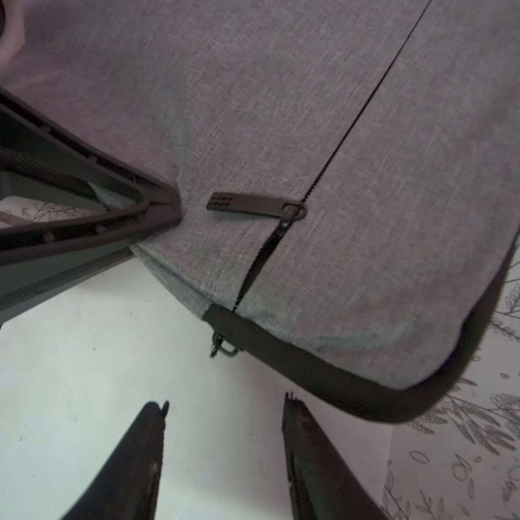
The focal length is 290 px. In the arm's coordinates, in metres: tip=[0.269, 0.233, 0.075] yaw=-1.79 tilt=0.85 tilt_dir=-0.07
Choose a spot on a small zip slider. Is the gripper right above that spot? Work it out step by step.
Small zip slider: at (233, 203)
Spot straight below the gripper: (240, 406)
Error right in the image: about 0.005 m (measured in the arm's xy plane; from this camera angle, the point appears left of the landing spot)
Error up in the image: about 0.068 m
Image right, in the arm's axes = (cos(yaw), sin(yaw)) = (cos(-1.79), sin(-1.79)) = (-0.217, -0.976)
Image up, in the arm's axes = (-sin(yaw), cos(yaw)) = (0.976, -0.217)
Move = error right * image right + error up * image up = 0.005 * (-0.217, -0.976) + 0.068 * (0.976, -0.217) = (0.065, -0.020) m
Goal = tip + move = (0.269, 0.233) + (0.065, -0.020) = (0.334, 0.213) m
Length of the move = sqrt(0.065^2 + (-0.020)^2) = 0.068 m
Lined up (within 0.02 m)? 0.068 >= 0.02, so no
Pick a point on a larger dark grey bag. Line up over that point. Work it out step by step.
Larger dark grey bag: at (369, 112)
Spot straight below the gripper: (240, 406)
Error right in the image: about 0.056 m
Error up in the image: about 0.098 m
Image right, in the arm's axes = (cos(yaw), sin(yaw)) = (cos(-1.79), sin(-1.79)) = (-0.217, -0.976)
Image up, in the arm's axes = (-sin(yaw), cos(yaw)) = (0.976, -0.217)
Move = error right * image right + error up * image up = 0.056 * (-0.217, -0.976) + 0.098 * (0.976, -0.217) = (0.083, -0.076) m
Goal = tip + move = (0.269, 0.233) + (0.083, -0.076) = (0.352, 0.157) m
Length of the move = sqrt(0.083^2 + (-0.076)^2) = 0.113 m
Lined up already (within 0.02 m)? 0.113 >= 0.02, so no
